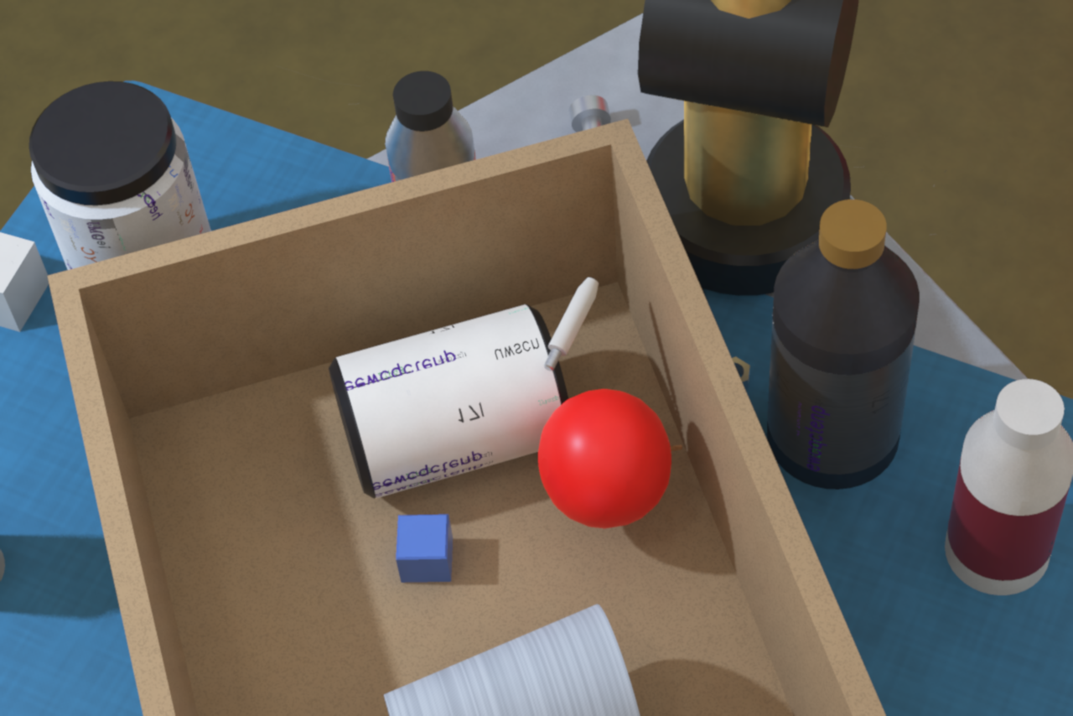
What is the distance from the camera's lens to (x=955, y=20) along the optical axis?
239.0cm

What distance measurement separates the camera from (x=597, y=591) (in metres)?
1.100

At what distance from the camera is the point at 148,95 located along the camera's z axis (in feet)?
3.695

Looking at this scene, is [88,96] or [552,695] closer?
[552,695]

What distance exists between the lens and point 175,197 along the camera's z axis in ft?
3.694

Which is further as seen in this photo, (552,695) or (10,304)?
(10,304)

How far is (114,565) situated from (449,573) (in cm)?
18.3

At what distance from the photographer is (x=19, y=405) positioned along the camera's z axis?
3.896 ft

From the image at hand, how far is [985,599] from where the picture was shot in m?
1.088

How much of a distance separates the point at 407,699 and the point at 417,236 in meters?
0.250

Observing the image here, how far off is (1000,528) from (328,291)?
1.179 ft

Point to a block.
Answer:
(424, 548)

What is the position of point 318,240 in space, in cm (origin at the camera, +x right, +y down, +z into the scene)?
(-10.9, -5.9, 110.3)

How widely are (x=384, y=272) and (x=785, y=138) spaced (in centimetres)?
21.7

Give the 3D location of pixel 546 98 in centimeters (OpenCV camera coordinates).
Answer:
(0.6, -15.2, 128.9)

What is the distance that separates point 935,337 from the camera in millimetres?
1178

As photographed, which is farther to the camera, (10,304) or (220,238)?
(10,304)

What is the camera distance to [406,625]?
3.594 feet
